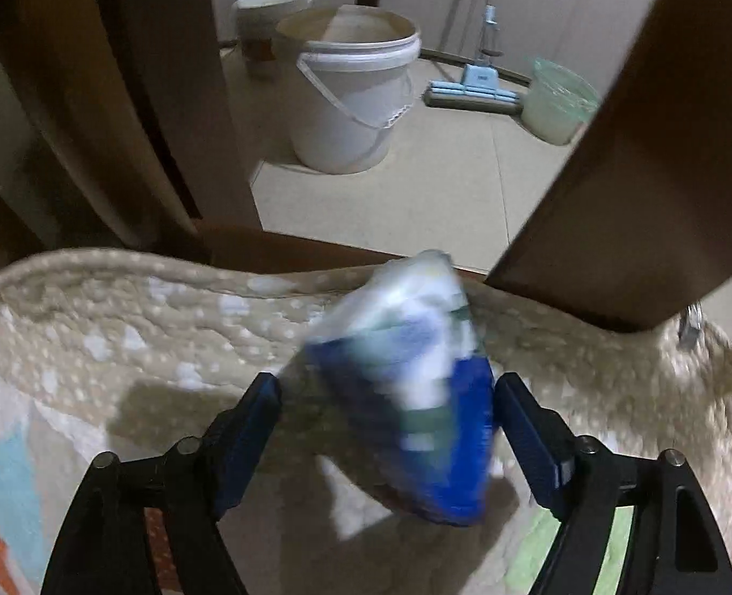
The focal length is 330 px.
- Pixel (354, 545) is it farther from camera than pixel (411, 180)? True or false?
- False.
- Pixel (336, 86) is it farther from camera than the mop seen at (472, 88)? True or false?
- False.
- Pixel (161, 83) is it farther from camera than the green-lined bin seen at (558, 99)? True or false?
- False.
